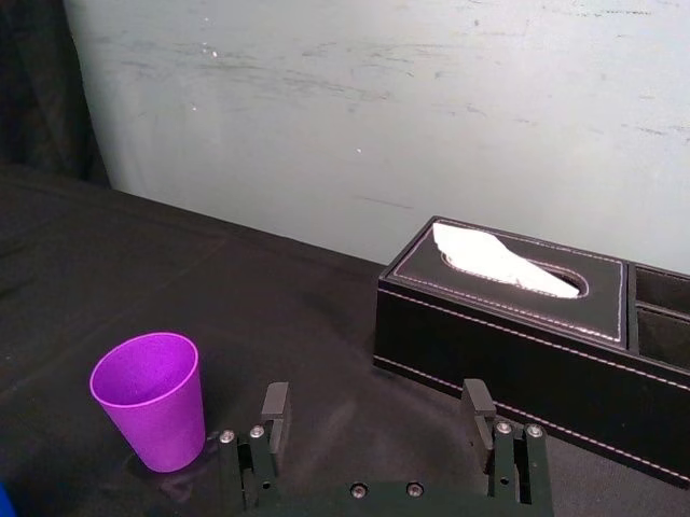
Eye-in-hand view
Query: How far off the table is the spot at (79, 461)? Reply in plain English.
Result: Measured up from the table, the spot at (79, 461) is at 0.0 cm.
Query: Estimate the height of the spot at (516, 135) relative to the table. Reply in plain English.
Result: Measured up from the table, the spot at (516, 135) is at 10.5 cm.
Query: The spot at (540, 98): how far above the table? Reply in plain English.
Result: The spot at (540, 98) is 16.0 cm above the table.
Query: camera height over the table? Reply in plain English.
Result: The camera is 28.2 cm above the table.
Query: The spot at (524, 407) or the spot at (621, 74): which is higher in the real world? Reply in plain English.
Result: Of the spot at (524, 407) and the spot at (621, 74), the spot at (621, 74) is higher.
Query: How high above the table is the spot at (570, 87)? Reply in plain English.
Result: The spot at (570, 87) is 17.8 cm above the table.
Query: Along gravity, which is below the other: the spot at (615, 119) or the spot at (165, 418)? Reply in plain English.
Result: Of the spot at (615, 119) and the spot at (165, 418), the spot at (165, 418) is lower.
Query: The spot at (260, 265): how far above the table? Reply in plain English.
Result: The spot at (260, 265) is 0.0 cm above the table.
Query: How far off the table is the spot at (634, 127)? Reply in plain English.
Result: Measured up from the table, the spot at (634, 127) is at 13.7 cm.
